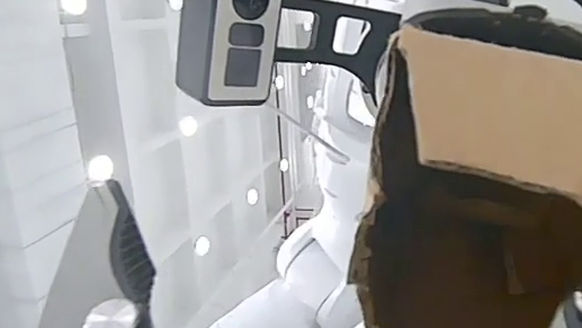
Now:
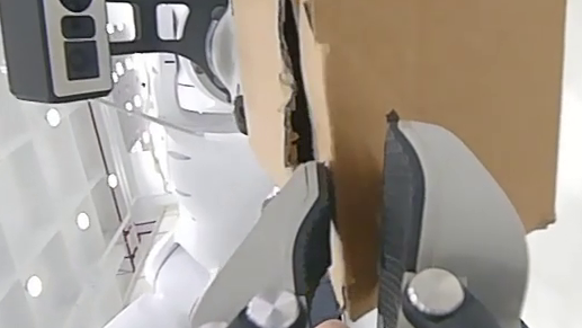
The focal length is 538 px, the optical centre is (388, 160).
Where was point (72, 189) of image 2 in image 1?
[249, 167]
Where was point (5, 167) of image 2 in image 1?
[199, 136]
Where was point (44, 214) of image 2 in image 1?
[222, 184]
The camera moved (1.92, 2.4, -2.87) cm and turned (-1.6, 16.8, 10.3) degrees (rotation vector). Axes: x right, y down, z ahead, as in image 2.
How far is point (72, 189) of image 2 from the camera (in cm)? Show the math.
Match in image 1: (249, 167)
Lens distortion: too large to triangulate
Estimated depth ≈ 592.7 cm
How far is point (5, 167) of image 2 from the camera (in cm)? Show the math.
Match in image 1: (199, 136)
Lens distortion: too large to triangulate
Estimated depth ≈ 500.3 cm
